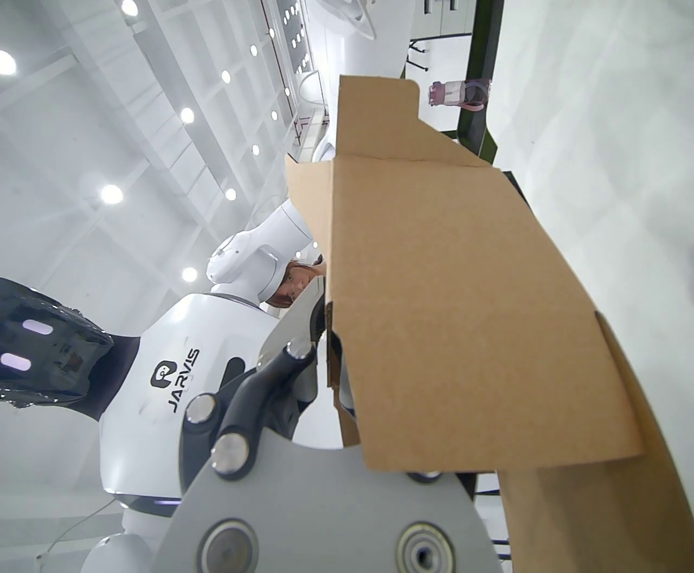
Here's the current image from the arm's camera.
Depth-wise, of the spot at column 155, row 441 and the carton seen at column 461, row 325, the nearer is the carton seen at column 461, row 325.
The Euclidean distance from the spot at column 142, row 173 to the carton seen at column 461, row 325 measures 527.0 cm.
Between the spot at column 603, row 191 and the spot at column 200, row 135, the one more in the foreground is the spot at column 603, row 191.
